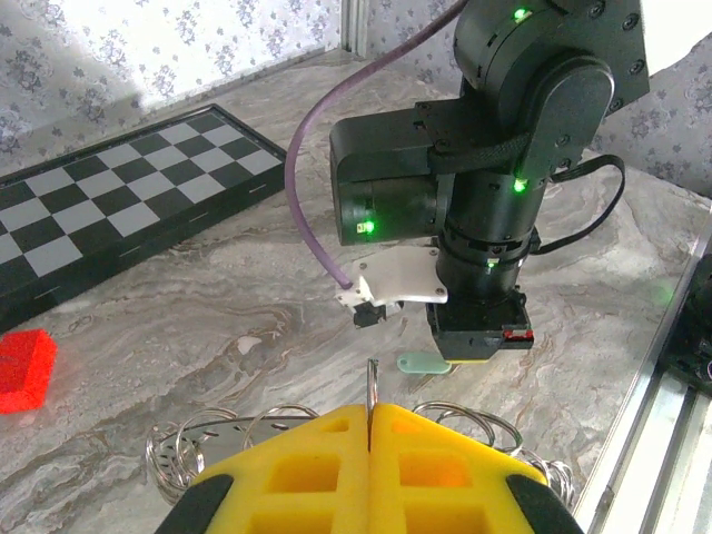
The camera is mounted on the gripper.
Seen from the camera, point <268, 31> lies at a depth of 78 centimeters.
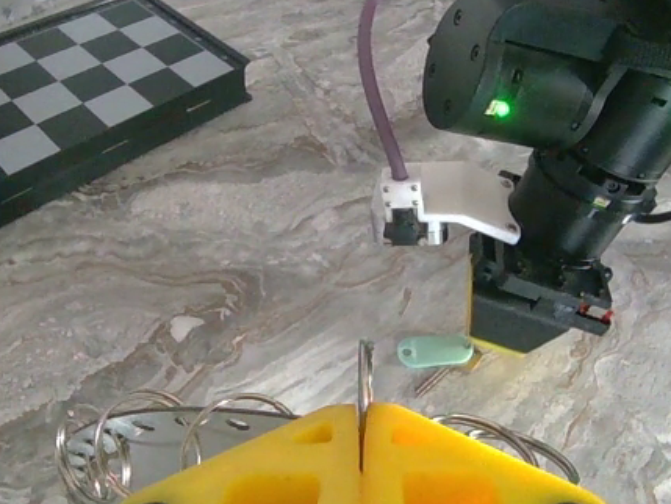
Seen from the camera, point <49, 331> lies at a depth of 40 centimeters.
